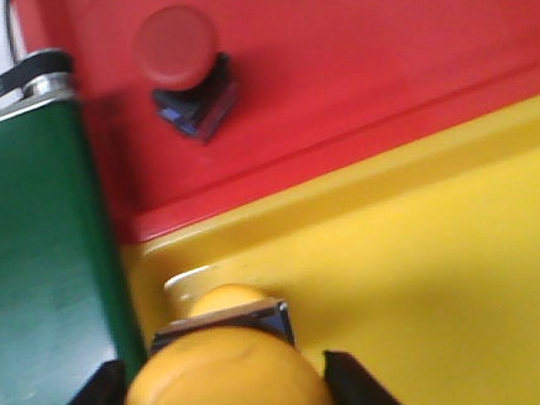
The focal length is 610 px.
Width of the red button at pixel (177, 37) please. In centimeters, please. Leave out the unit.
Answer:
3.7
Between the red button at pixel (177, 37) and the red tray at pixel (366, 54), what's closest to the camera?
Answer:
red button
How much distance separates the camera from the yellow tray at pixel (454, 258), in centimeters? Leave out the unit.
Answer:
31.7
